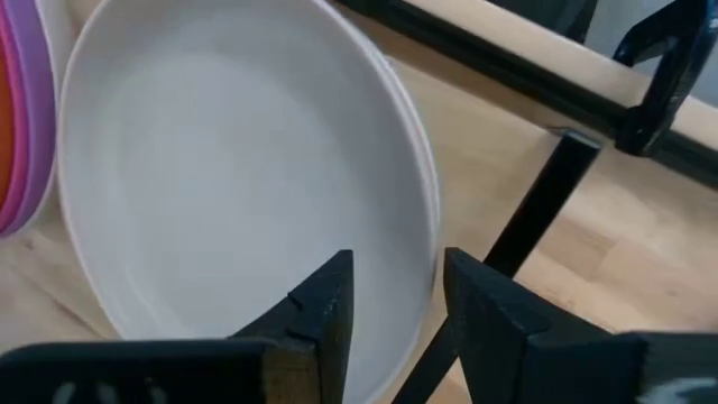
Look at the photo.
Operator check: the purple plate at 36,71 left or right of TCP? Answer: Left
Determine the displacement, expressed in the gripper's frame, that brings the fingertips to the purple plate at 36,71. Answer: Left by 15.8 centimeters, then up by 5.4 centimeters, then forward by 7.6 centimeters
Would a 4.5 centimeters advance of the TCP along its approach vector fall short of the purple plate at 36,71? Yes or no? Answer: Yes
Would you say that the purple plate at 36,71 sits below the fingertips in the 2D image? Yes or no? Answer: No
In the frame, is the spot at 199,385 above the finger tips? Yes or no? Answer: No
